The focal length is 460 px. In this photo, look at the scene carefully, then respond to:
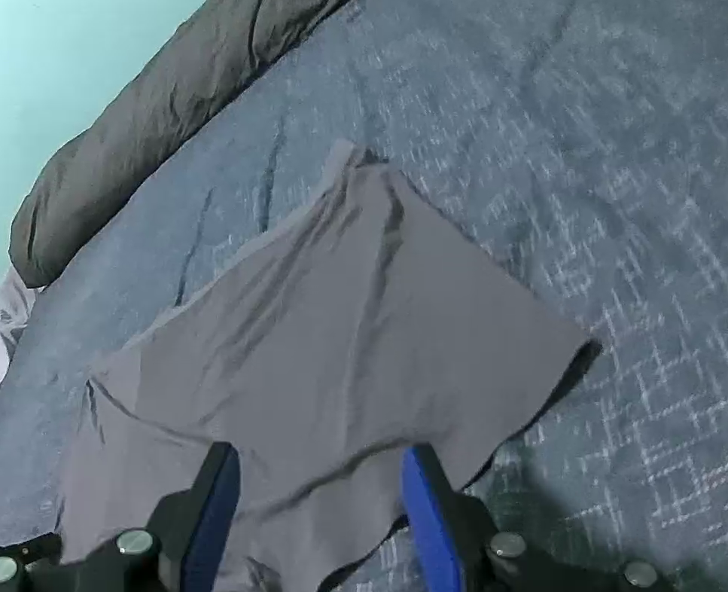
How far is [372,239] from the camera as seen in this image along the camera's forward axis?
25.1 cm

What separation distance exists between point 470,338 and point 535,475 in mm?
62

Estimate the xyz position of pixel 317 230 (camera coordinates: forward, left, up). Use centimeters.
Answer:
(29.3, 2.9, 4.2)

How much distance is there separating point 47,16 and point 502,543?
56.54 inches

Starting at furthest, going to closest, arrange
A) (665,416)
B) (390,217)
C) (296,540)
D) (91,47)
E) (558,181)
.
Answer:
1. (91,47)
2. (390,217)
3. (558,181)
4. (296,540)
5. (665,416)

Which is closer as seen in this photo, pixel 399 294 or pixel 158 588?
pixel 158 588

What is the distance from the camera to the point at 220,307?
12.72 inches

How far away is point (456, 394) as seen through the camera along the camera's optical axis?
16.6 centimetres

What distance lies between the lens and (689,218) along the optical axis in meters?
0.138

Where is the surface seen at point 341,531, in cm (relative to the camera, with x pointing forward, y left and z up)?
(16.1, 0.7, -9.0)

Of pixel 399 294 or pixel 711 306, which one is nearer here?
pixel 711 306

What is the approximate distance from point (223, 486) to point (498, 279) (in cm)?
13.3

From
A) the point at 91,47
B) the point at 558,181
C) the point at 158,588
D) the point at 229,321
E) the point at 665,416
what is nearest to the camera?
the point at 158,588

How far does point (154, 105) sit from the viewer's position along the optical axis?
0.801m

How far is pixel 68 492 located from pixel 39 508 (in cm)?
8.6

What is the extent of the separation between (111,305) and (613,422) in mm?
583

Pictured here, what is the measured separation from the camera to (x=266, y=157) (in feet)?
1.522

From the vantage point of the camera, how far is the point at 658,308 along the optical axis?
5.19 inches

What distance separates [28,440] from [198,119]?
640mm

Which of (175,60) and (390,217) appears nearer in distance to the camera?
(390,217)

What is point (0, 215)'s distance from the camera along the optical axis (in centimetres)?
127.8

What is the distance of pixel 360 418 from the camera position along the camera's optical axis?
7.39 inches

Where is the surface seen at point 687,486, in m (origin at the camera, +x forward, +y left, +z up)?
(0.095, -0.090, -0.048)
